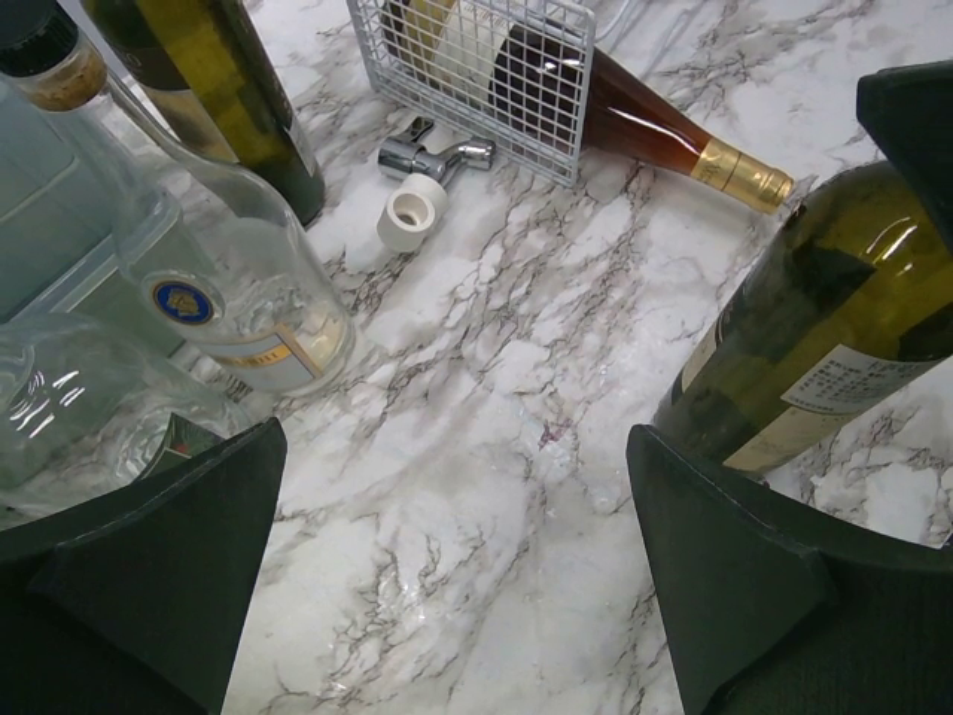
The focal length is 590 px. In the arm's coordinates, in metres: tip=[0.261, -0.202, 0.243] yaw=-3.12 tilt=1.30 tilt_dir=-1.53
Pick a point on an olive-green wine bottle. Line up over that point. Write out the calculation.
Olive-green wine bottle: pixel (842, 313)
Spot straight below the gripper: (499, 550)
Error right in the picture ≈ 0.122 m
Error up in the picture ≈ 0.047 m
Picture right, in the arm's axes = (cos(yaw), sin(yaw)) = (cos(-3.12), sin(-3.12)) = (-1.000, -0.022)
Picture up, in the arm's axes = (-sin(yaw), cos(yaw)) = (0.022, -1.000)
Move = error right × picture right + error up × picture up = 0.122 × (-1.000, -0.022) + 0.047 × (0.022, -1.000) = (-0.121, -0.050) m
Goal = tip + move = (0.261, -0.202) + (-0.121, -0.050) = (0.140, -0.252) m
Distance to move = √((-0.121)² + (-0.050)²) = 0.131 m
Lined up already (within 0.02 m)? 0.131 ≥ 0.02, so no
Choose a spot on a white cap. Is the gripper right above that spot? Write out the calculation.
White cap: pixel (414, 207)
Spot straight below the gripper: (499, 550)
Error right in the picture ≈ -0.052 m
Error up in the picture ≈ 0.222 m
Picture right, in the arm's axes = (cos(yaw), sin(yaw)) = (cos(-3.12), sin(-3.12)) = (-1.000, -0.022)
Picture up, in the arm's axes = (-sin(yaw), cos(yaw)) = (0.022, -1.000)
Move = error right × picture right + error up × picture up = -0.052 × (-1.000, -0.022) + 0.222 × (0.022, -1.000) = (0.057, -0.221) m
Goal = tip + move = (0.261, -0.202) + (0.057, -0.221) = (0.318, -0.423) m
Distance to move = √(0.057² + (-0.221)²) = 0.228 m
Lined up (within 0.02 m)? 0.228 ≥ 0.02, so no
